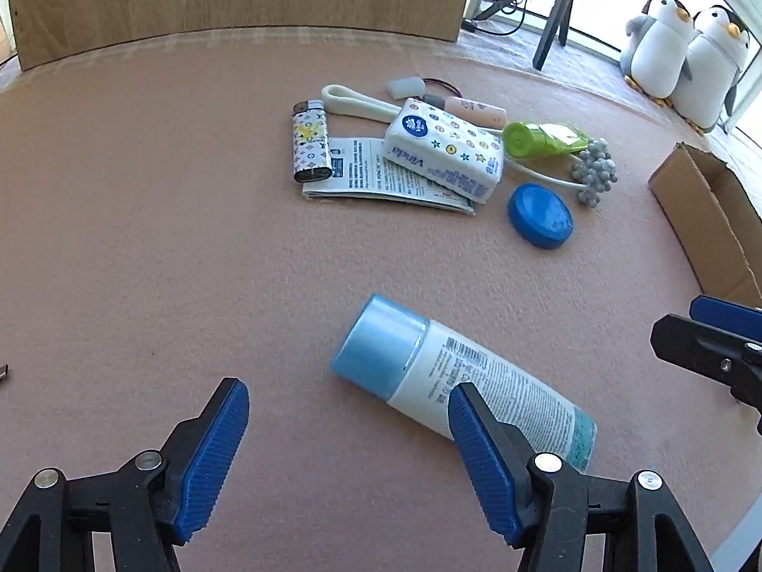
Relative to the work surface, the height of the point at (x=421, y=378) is 0.027 m.
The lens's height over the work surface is 0.174 m.
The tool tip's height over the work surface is 0.044 m.
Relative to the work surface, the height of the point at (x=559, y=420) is 0.024 m.
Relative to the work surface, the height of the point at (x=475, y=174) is 0.028 m.
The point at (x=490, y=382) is 0.028 m above the work surface.
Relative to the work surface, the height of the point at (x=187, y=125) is 0.000 m.
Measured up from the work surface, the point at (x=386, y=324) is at 0.028 m.
